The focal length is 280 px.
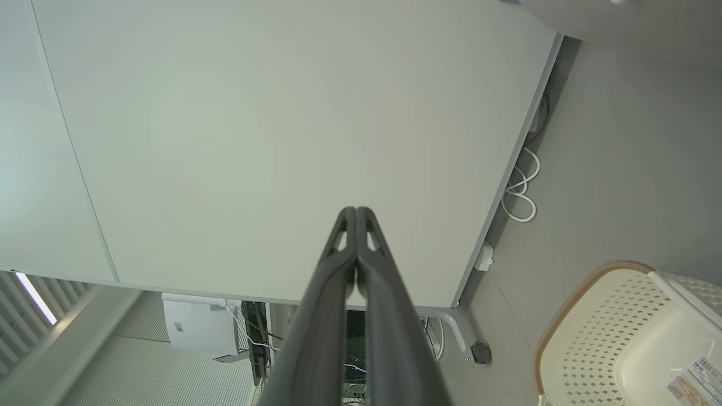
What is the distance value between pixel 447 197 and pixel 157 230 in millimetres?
874

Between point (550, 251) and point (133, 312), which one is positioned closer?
point (550, 251)

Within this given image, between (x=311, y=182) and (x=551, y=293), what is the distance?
664mm

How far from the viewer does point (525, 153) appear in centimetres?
79.2

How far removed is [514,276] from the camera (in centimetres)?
78.9

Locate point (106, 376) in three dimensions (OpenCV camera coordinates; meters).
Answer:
(-1.752, 1.219, 1.813)

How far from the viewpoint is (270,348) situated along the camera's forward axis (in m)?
1.261

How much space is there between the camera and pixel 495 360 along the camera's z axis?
0.838 m

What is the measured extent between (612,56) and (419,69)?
0.393 m

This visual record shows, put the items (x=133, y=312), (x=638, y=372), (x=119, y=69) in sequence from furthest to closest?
(x=133, y=312) → (x=119, y=69) → (x=638, y=372)

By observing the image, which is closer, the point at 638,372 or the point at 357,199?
the point at 638,372

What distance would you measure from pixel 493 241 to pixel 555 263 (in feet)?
0.903

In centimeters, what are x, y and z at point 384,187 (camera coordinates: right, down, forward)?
(7.3, -3.9, 77.2)

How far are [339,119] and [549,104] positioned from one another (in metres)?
0.556

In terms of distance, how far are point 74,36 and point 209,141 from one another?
13.98 inches

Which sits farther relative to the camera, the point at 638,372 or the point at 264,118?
the point at 264,118

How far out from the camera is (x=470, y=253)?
89.1cm

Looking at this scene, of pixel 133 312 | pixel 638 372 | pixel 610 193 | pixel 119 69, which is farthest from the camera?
pixel 133 312

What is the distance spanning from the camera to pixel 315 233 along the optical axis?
33.14 inches

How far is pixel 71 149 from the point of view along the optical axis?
70.6cm

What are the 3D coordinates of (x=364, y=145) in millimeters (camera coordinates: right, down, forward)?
(13, -145, 712)

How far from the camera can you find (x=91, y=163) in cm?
72.2

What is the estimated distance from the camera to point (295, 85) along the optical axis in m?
0.639
